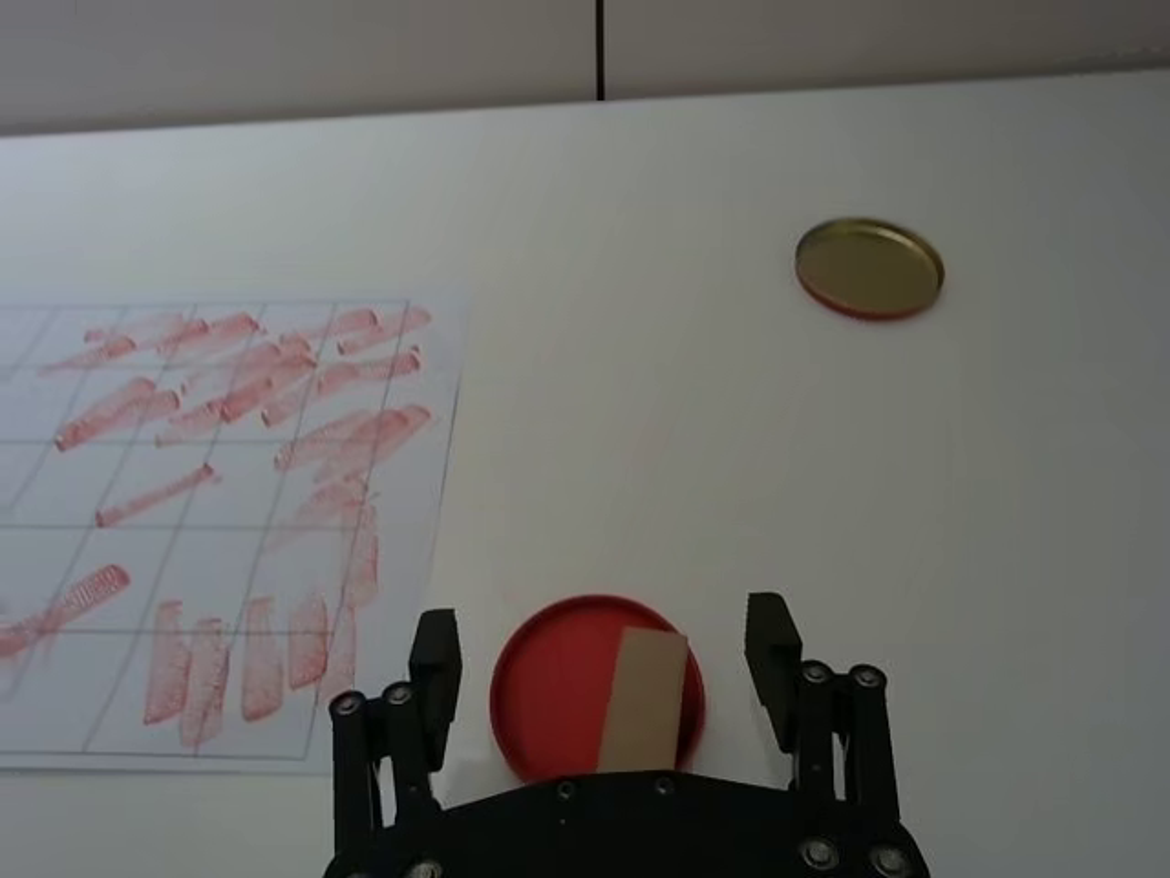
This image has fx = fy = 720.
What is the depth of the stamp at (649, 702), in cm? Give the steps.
Real size ≈ 1.8 cm
Opposite edges: (612, 698), (681, 706)
Size in pixels = sqrt((681 - 612)^2 + (706 - 698)^2) = 69 px
Depth = focal length * real size / size in pixels = 720 * 1.8 / 69 = 18.8 cm
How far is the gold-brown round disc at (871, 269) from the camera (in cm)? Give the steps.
Real size ≈ 6.6 cm
Opposite edges: (796, 254), (942, 284)
Size in pixels = sqrt((942 - 796)^2 + (284 - 254)^2) = 149 px
Depth = focal length * real size / size in pixels = 720 * 6.6 / 149 = 31.9 cm
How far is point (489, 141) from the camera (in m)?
0.40
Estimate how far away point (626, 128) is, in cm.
40.2
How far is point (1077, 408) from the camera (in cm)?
28.9
